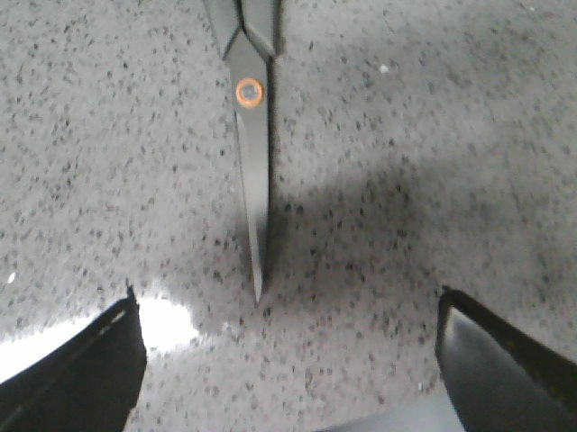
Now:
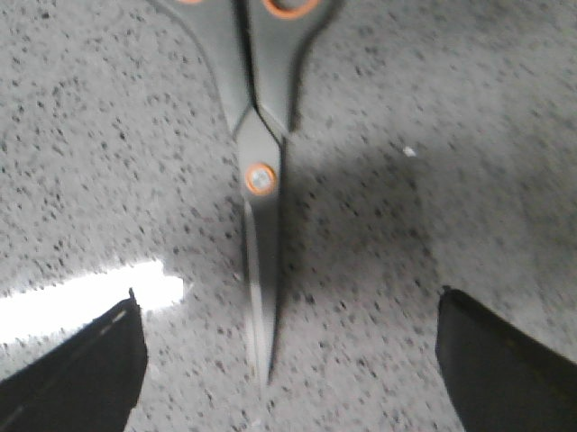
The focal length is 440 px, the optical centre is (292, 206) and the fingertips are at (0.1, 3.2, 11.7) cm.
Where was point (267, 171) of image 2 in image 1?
[256, 84]
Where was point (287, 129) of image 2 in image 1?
[272, 48]
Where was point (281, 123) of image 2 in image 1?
[267, 41]
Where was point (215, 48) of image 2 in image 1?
out of view
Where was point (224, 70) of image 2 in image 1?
out of view
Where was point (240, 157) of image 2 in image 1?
[231, 75]
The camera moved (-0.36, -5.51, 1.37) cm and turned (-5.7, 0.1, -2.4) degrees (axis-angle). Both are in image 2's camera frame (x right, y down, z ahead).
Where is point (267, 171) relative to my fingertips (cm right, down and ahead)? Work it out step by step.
Same point in image 1: (256, 84)
Lens distortion: small
With the camera's turn undone = (256, 84) rotated by (5.7, -0.1, 2.4) degrees = (260, 34)
Parallax in y = 34 - 171 = -137 px
Pixels from centre = 34 - 206 = -172 px
Depth = (focal length × move down - pixels from centre × move ahead) / parallax = (440 × (-5.51) - (-172) × 1.37) / (-137) = (-2424.4 - (-235.64)) / (-137) = -2188.76 / (-137) = 16.0 cm
Right of the camera = (x - centre x) × depth / focal length = (267 - 292) × 16.0 / 440 = -0.9 cm
Down from the camera = (y - centre y) × depth / focal length = (171 - 206) × 16.0 / 440 = -1.3 cm
Offset = (right, down, depth) - fingertips = (-0.9, -1.3, 16.0) - (0.1, 3.2, 11.7) = (-1.0, -4.5, 4.3) cm
Is that point where the fingertips would close? no
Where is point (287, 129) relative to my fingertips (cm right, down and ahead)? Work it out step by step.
Same point in image 1: (272, 48)
Lens distortion: small
With the camera's turn undone = (272, 48) rotated by (5.7, -0.1, 2.4) degrees = (278, -4)
Parallax in y = -4 - 129 = -133 px
Pixels from centre = -4 - 206 = -210 px
Depth = (focal length × move down - pixels from centre × move ahead) / parallax = (440 × (-5.51) - (-210) × 1.37) / (-133) = (-2424.4 - (-287.7)) / (-133) = -2136.7 / (-133) = 16.1 cm
Right of the camera = (x - centre x) × depth / focal length = (287 - 292) × 16.1 / 440 = -0.2 cm
Down from the camera = (y - centre y) × depth / focal length = (129 - 206) × 16.1 / 440 = -2.8 cm
Offset = (right, down, depth) - fingertips = (-0.2, -2.8, 16.1) - (0.1, 3.2, 11.7) = (-0.3, -6.0, 4.4) cm
Is that point where the fingertips would close? no
